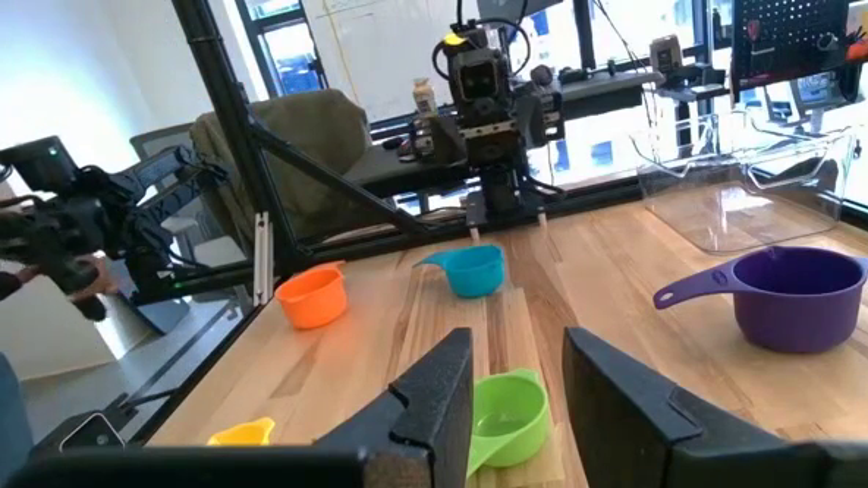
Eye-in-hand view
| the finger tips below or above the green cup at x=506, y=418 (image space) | above |
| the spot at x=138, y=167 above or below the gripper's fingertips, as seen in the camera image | above |
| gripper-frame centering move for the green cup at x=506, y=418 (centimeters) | 1 to the right, then 17 down |
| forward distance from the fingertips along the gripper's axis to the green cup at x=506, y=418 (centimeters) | 19 |
